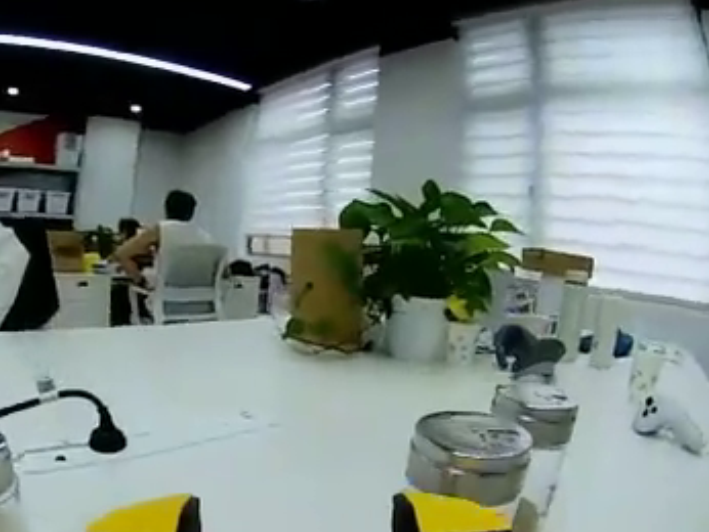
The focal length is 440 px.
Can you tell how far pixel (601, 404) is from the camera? ~60.6 cm
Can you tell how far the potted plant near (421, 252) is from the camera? ~82.6 cm
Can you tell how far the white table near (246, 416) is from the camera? ~46.3 cm
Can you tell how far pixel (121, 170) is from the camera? ~449.4 cm
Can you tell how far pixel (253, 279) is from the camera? ~314.4 cm
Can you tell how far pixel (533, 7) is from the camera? ~227.8 cm
